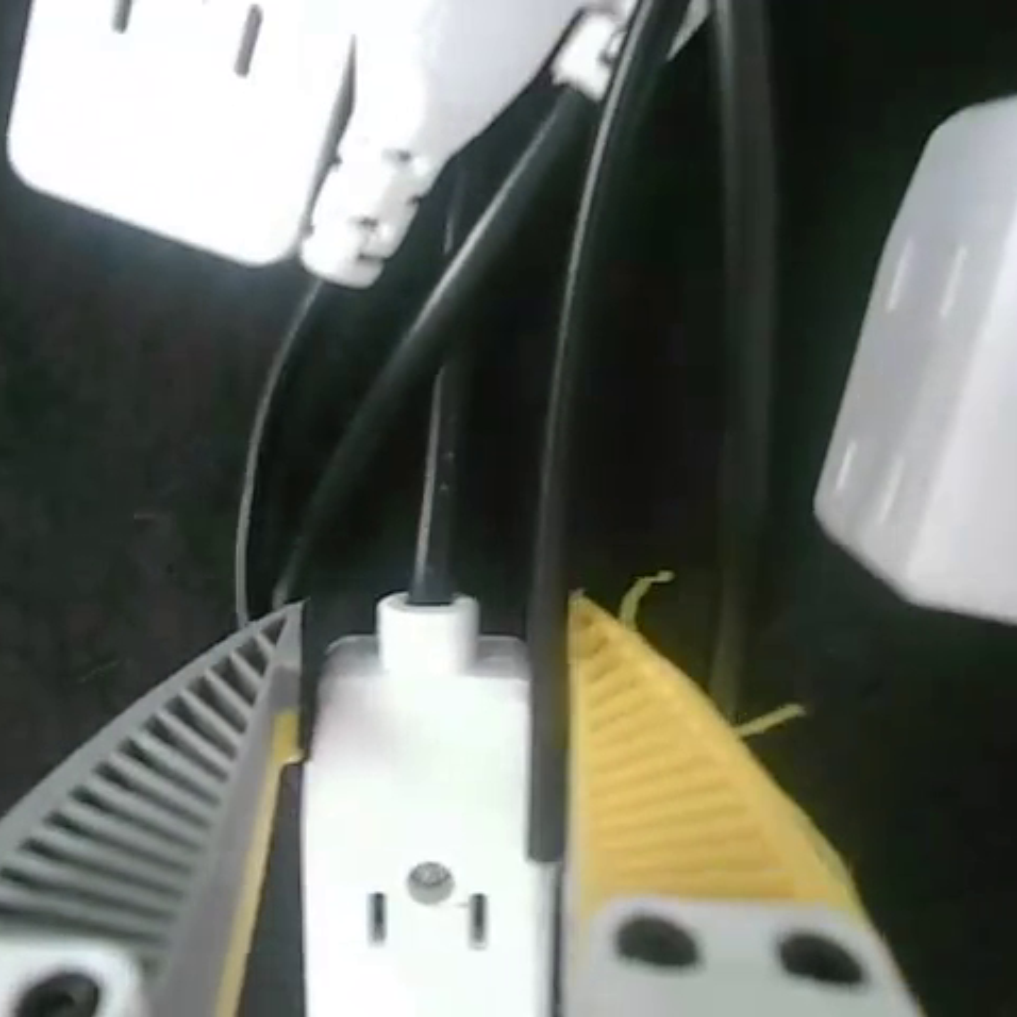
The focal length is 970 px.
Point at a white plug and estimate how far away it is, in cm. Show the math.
Position in the image: (177, 118)
Opposite edges: (20, 83), (333, 140)
Span in pixels = √((333 − 20)² + (140 − 83)²) = 318 px
Real span ≈ 2.9 cm
Distance from the camera = focal length × real span ÷ span in pixels = 970 × 2.9 ÷ 318 = 8.8 cm
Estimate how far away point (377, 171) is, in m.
0.09
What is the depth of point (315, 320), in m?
0.12
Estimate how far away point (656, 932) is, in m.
0.08
